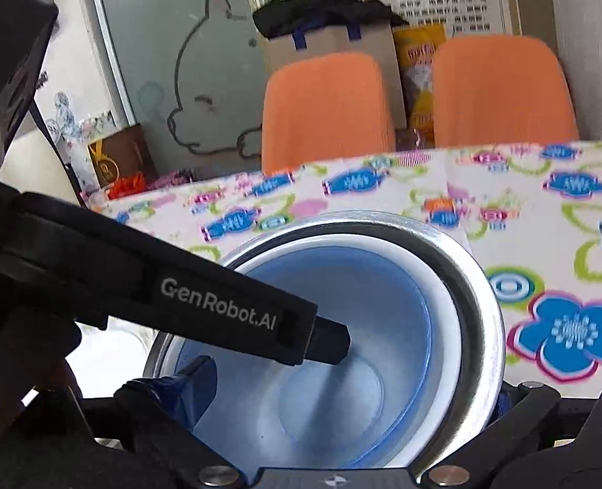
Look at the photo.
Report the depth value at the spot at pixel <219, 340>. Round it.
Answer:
4 inches
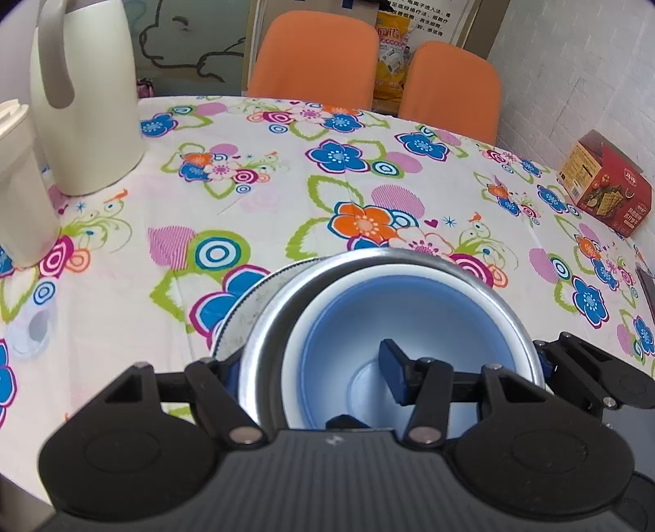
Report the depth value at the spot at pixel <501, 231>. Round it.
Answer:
14 inches
